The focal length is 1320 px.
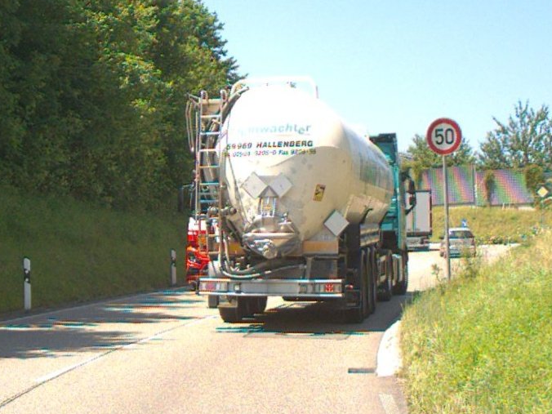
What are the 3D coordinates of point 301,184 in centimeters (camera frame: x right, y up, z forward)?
(39, 33, 2052)

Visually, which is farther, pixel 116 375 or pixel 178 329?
pixel 178 329

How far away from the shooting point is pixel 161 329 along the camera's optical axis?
2136 cm

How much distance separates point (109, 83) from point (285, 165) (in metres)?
20.4

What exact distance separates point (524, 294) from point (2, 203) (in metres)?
21.4

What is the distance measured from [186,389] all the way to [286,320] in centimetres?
1021

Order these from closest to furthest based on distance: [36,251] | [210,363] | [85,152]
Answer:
[210,363] < [36,251] < [85,152]

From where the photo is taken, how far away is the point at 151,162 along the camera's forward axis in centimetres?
4765

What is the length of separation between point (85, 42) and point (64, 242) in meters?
6.73

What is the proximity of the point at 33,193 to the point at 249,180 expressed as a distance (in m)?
18.8

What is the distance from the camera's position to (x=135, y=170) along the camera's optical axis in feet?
152

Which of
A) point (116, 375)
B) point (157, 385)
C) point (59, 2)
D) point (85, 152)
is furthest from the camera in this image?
point (85, 152)

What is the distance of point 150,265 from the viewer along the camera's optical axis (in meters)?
42.3

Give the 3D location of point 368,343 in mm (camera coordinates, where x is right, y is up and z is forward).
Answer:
(1282, -1832, 18812)

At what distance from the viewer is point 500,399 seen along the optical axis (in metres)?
9.54

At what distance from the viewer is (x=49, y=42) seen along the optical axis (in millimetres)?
39078

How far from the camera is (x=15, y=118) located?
3689cm

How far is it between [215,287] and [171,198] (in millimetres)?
32135

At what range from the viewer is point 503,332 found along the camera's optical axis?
11748mm

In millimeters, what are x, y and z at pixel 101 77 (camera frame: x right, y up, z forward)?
(-5545, 3925, 41732)

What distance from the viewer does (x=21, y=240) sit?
32458mm

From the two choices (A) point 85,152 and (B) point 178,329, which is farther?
(A) point 85,152

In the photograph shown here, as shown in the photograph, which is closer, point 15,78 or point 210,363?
point 210,363
